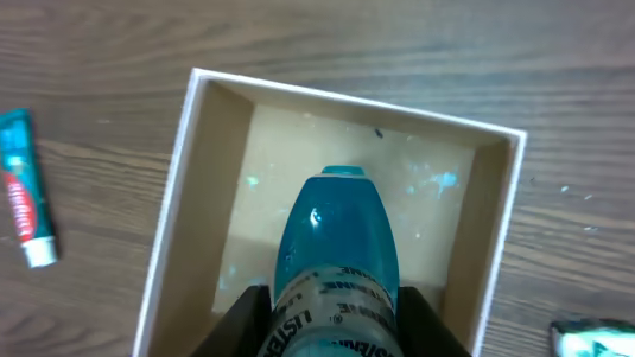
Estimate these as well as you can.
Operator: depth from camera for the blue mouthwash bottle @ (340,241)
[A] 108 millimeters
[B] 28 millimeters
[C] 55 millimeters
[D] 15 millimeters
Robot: [A]
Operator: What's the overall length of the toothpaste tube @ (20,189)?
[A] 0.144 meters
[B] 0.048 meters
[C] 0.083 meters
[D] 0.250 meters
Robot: [A]
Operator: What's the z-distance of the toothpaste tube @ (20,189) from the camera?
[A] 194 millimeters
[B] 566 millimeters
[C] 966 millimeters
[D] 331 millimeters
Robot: [D]
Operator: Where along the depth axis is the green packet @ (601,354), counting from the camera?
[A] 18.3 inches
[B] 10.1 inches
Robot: [B]
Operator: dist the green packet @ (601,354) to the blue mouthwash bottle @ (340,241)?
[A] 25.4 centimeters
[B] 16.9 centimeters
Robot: [A]
